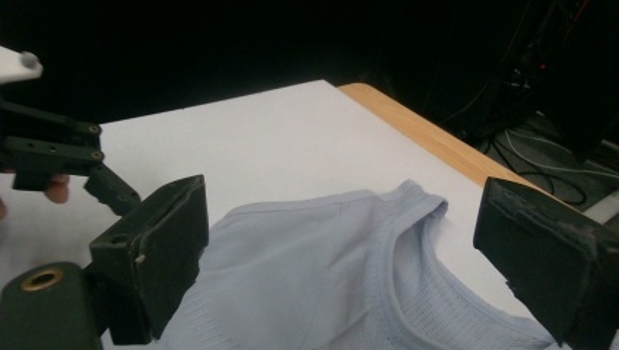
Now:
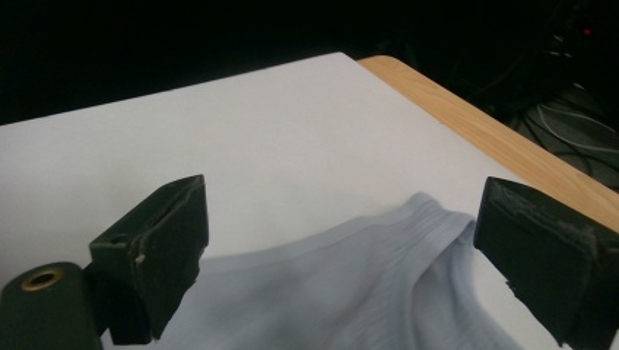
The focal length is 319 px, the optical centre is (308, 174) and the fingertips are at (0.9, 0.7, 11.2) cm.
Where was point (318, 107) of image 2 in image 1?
[305, 122]
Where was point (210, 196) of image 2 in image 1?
[211, 194]
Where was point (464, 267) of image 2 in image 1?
[432, 234]
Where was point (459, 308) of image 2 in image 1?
[424, 263]
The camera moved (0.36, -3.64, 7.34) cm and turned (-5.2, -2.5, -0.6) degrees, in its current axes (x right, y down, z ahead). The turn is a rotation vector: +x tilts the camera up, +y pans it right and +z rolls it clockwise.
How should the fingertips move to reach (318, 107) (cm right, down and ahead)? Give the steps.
Match in image 1: (305, 122)
Lens distortion: small
With the camera's turn undone = (305, 122) rotated by (5.2, 2.5, 0.6) degrees = (320, 92)
Parallax in y = 92 - 107 = -15 px
Pixels from centre = 92 - 174 = -82 px
Depth = (focal length * move down - pixels from centre * move ahead) / parallax = (319 * (-3.64) - (-82) * 7.34) / (-15) = (-1161.16 - (-601.88)) / (-15) = -559.28 / (-15) = 37.3 cm
Right of the camera = (x - centre x) * depth / focal length = (318 - 308) * 37.3 / 319 = 1.2 cm
Down from the camera = (y - centre y) * depth / focal length = (107 - 174) * 37.3 / 319 = -7.8 cm
From the fingertips = (right, down, depth) - fingertips = (1.2, -7.8, 37.3) - (0.9, 0.7, 11.2) = (0.3, -8.5, 26.1) cm
Is that point where the fingertips would close? no
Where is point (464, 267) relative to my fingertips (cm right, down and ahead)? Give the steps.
Match in image 1: (432, 234)
Lens distortion: small
With the camera's turn undone = (432, 234) rotated by (5.2, 2.5, 0.6) degrees = (446, 207)
Parallax in y = 207 - 267 = -60 px
Pixels from centre = 207 - 174 = 33 px
Depth = (focal length * move down - pixels from centre * move ahead) / parallax = (319 * (-3.64) - 33 * 7.34) / (-60) = (-1161.16 - 242.22) / (-60) = -1403.38 / (-60) = 23.4 cm
Right of the camera: about 11.5 cm
Down from the camera: about 6.9 cm
From the fingertips = (right, down, depth) - fingertips = (11.5, 6.9, 23.4) - (0.9, 0.7, 11.2) = (10.6, 6.2, 12.2) cm
Is that point where the fingertips would close? no
